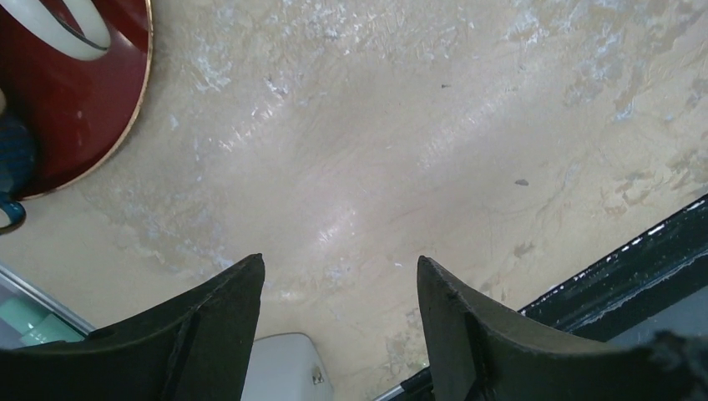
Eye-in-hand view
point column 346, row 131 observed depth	0.316 m
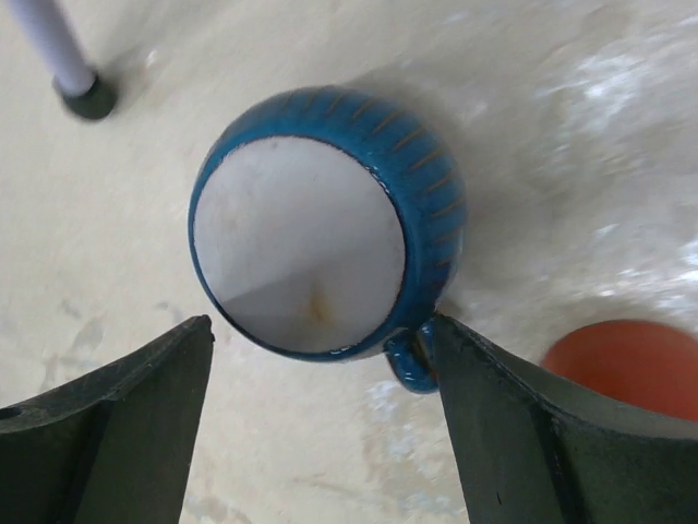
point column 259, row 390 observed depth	0.231 m
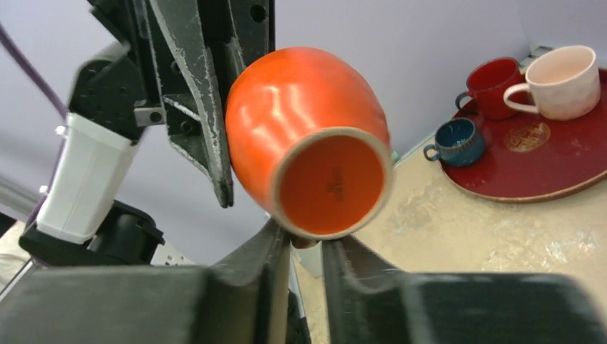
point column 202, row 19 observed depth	0.130 m
